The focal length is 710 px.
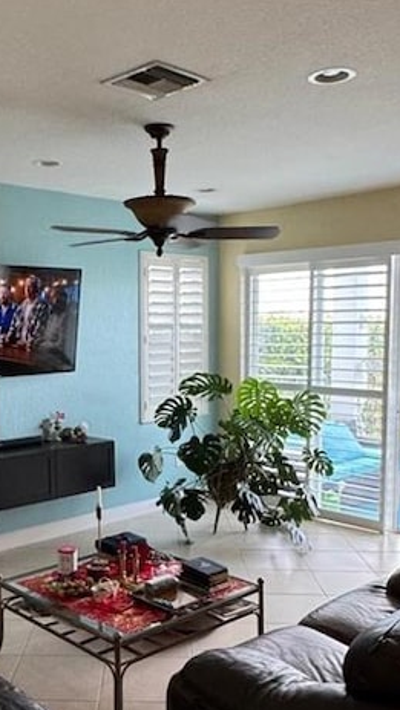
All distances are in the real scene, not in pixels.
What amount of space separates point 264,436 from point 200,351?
1.39 metres

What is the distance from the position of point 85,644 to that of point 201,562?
2.25 feet

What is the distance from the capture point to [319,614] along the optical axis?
9.89ft

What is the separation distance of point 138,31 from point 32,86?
67cm

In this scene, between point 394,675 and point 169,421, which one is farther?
point 169,421

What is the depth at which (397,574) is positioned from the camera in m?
3.25

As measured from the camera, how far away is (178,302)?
6274 mm

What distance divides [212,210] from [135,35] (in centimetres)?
401

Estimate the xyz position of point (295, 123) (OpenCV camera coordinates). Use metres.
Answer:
(0.43, -1.10, 3.54)

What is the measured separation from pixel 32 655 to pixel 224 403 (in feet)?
12.1

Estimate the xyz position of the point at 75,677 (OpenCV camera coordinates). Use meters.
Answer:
(-0.58, 1.48, 3.12)

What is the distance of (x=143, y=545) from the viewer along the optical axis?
135 inches

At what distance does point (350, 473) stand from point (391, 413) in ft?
2.06

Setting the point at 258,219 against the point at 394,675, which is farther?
the point at 258,219

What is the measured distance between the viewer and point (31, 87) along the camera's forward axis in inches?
112

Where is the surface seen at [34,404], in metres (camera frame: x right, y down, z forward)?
(-1.24, 0.38, 5.13)

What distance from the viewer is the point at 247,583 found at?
329 centimetres

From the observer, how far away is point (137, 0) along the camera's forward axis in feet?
7.05

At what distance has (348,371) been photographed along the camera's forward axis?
5.76 metres

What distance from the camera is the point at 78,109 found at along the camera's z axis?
316 centimetres
